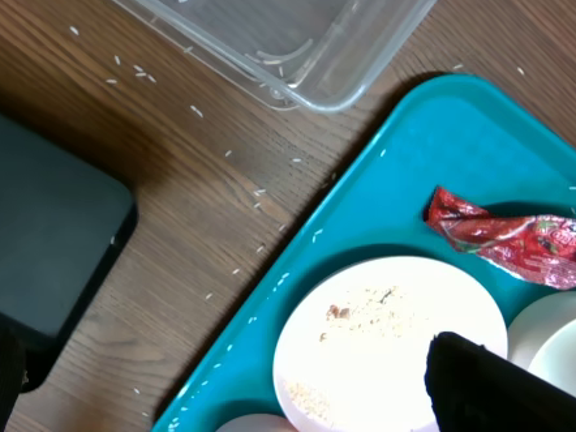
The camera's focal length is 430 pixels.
Which image direction, right or left, takes a centred tool away from the red foil wrapper at pixel x=559, y=251?
Left.
Which way should the camera turn, left or right, for the red foil wrapper at pixel x=559, y=251 to still be visible after whatever is at the centre of the current view has left the frame?
Right.
